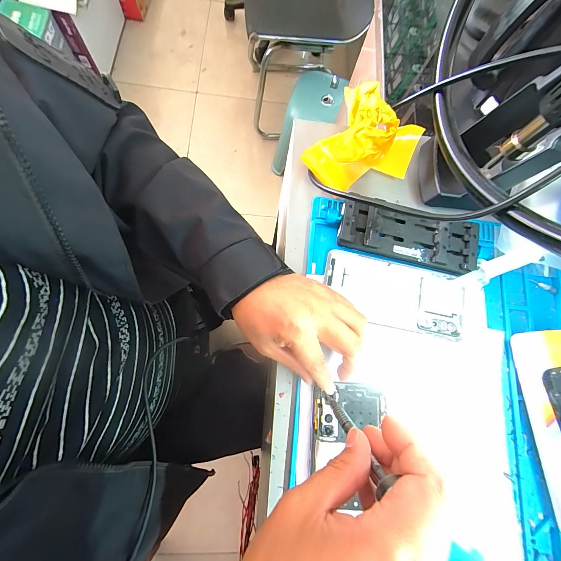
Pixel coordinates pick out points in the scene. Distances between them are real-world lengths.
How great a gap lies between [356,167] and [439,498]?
309mm

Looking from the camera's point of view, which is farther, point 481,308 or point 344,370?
point 481,308

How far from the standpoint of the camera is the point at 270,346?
239 mm

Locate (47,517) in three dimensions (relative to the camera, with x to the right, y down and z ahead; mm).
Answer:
(-168, 171, 194)

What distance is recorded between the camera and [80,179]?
0.181m

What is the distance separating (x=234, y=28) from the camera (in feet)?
4.453

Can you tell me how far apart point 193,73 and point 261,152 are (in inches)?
20.18

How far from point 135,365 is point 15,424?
119 millimetres

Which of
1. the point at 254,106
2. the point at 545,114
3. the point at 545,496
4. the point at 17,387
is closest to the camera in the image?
the point at 17,387

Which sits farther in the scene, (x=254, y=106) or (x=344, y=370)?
(x=254, y=106)

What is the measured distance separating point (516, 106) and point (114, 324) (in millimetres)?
472

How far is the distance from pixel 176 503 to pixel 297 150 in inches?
20.71

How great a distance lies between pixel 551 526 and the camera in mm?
254

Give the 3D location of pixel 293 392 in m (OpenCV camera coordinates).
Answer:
(0.013, 0.112, 0.269)

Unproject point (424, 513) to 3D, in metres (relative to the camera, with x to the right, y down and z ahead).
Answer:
(0.059, 0.095, 0.110)

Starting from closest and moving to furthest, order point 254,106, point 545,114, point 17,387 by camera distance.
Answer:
point 17,387 < point 545,114 < point 254,106

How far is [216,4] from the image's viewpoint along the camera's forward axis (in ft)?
4.362

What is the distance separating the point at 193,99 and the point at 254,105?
279mm

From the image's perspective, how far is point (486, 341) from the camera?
0.285m

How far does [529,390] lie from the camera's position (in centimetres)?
27.0

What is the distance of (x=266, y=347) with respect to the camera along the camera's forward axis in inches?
9.43

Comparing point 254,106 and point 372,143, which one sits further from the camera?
point 254,106

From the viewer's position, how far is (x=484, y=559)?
0.762 feet
